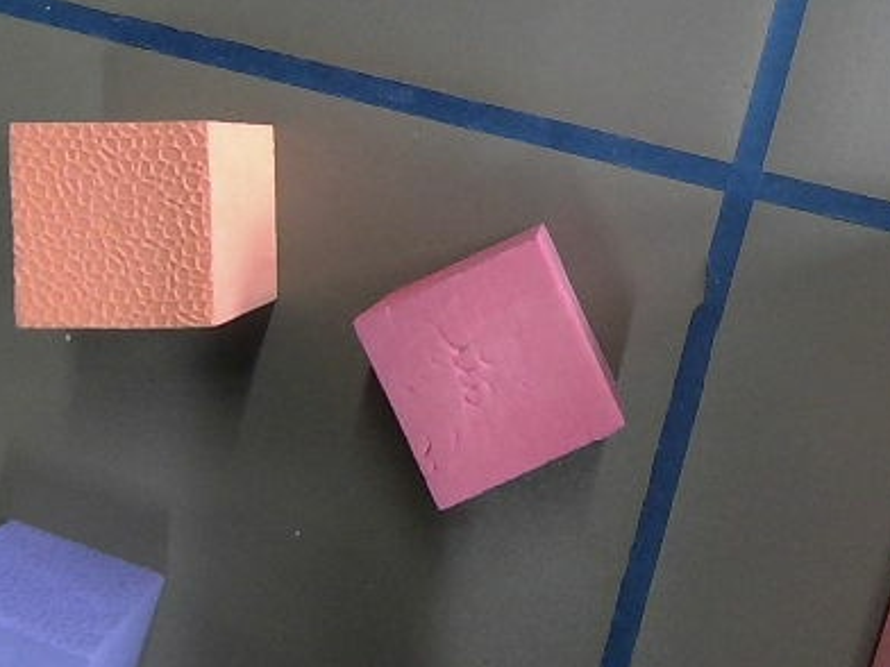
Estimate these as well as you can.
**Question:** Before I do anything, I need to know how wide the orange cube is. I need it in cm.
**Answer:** Around 7.9 centimetres.

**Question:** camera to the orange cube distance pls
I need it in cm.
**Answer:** Around 30.3 centimetres.

